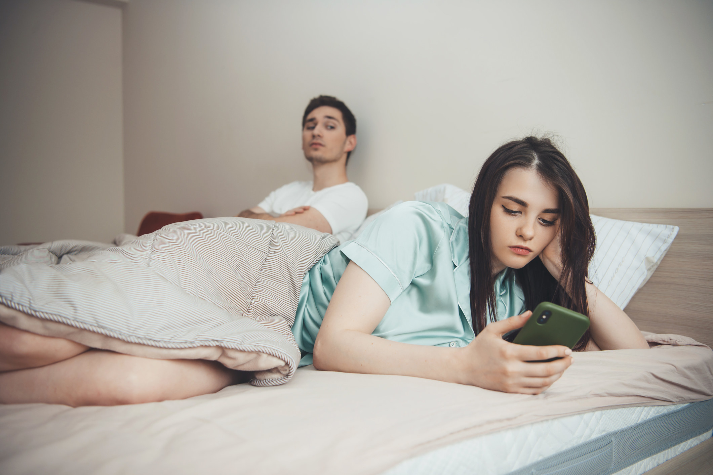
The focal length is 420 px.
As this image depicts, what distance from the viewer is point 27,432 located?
1.59ft

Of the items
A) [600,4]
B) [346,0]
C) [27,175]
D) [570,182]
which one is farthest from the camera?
[27,175]

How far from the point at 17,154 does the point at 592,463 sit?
4.58 meters

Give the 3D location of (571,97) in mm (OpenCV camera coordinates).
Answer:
(661, -429, 1275)

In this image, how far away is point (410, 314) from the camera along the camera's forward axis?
2.85 feet

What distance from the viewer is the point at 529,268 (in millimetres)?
1010

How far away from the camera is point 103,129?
392cm

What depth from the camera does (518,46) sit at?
140 cm

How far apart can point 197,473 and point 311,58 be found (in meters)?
2.17

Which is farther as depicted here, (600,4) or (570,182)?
(600,4)

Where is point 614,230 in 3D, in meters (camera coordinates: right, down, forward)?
(0.69, -0.02, 1.12)

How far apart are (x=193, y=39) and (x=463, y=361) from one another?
3.23 metres

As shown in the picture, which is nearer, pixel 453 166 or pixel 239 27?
pixel 453 166

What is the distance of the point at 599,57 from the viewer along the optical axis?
48.3 inches

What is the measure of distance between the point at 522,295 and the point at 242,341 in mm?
699

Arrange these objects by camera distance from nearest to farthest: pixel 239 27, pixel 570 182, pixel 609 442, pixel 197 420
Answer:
pixel 197 420
pixel 609 442
pixel 570 182
pixel 239 27

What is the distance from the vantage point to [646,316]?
1110 millimetres

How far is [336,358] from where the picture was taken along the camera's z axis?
74 cm

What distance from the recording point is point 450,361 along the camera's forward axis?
2.31 feet

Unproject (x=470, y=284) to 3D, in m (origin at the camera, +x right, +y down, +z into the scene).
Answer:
(0.25, 0.10, 0.92)

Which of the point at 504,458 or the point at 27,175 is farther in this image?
the point at 27,175

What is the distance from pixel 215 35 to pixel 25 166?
2220 mm

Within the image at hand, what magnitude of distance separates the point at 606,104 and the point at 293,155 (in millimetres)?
1610
